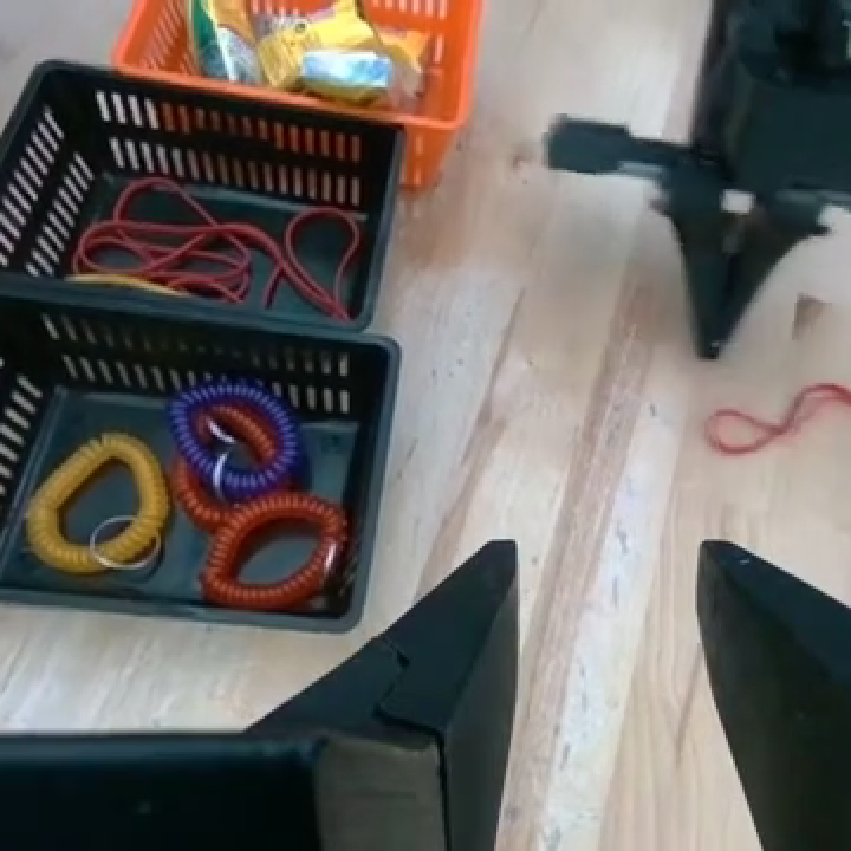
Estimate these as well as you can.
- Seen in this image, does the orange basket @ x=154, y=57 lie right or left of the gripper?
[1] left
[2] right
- 1
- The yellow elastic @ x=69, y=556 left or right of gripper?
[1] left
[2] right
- 1
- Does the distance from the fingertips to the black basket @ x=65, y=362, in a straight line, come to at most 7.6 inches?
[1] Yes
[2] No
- 2
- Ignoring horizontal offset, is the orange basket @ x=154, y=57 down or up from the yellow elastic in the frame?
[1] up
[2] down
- 1
